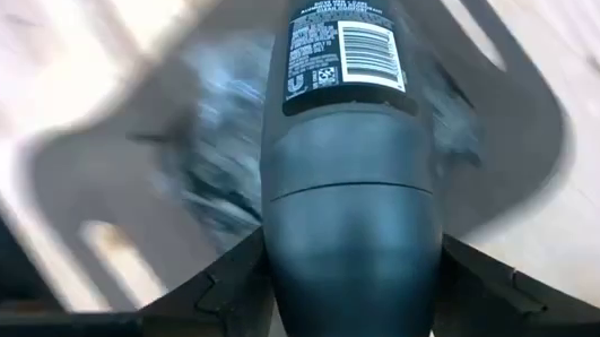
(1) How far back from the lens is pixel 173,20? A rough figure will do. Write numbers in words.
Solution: Twenty-three centimetres.
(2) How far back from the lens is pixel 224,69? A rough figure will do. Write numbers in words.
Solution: Twenty-two centimetres.
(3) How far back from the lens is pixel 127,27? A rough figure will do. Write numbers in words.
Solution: Twenty-four centimetres.
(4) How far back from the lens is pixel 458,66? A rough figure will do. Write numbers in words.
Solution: Nineteen centimetres.
